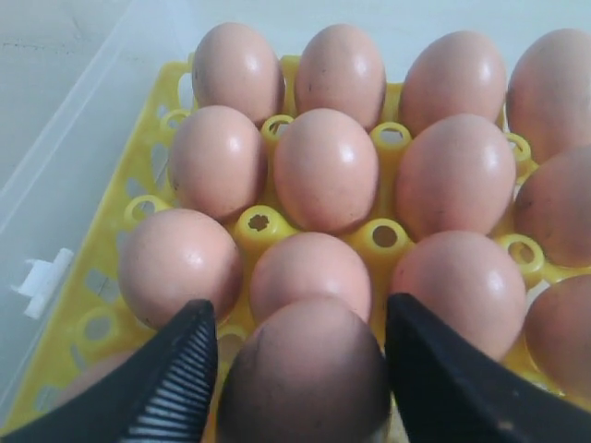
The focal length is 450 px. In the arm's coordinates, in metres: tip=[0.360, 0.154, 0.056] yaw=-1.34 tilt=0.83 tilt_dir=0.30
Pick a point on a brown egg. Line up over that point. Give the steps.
Brown egg: pixel (305, 377)
Spot straight below the gripper: (300, 331)
Gap right in the image ≈ 0.002 m
Gap up in the image ≈ -0.014 m
Image right, in the arm's axes = (cos(yaw), sin(yaw)) = (cos(-1.34), sin(-1.34)) = (0.229, -0.973)
Image up, in the arm's axes = (-sin(yaw), cos(yaw)) = (0.973, 0.229)
Move = gap right × image right + gap up × image up = 0.002 × (0.229, -0.973) + (-0.014) × (0.973, 0.229) = (-0.013, -0.005) m
Goal = tip + move = (0.360, 0.154) + (-0.013, -0.005) = (0.347, 0.149) m
Length of the move = √((-0.013)² + (-0.005)²) = 0.014 m
Lined up before moving (within 0.02 m)? 0.014 < 0.02, so yes
